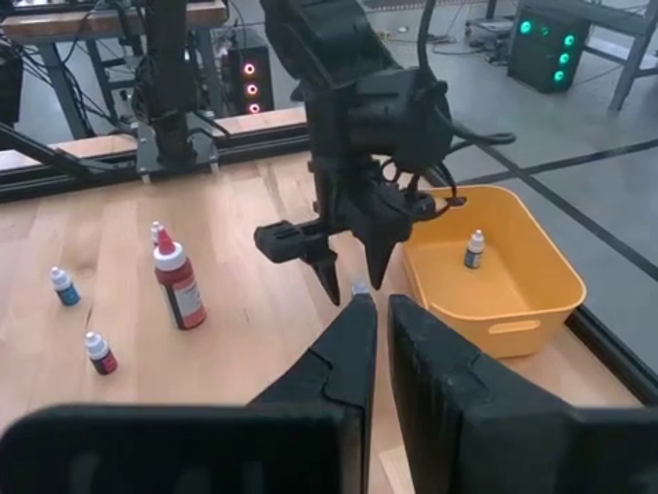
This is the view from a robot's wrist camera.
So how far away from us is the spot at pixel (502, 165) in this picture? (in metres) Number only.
2.449

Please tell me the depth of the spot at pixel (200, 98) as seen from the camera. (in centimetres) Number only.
69.3

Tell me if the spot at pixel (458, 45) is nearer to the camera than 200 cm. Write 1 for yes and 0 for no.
0

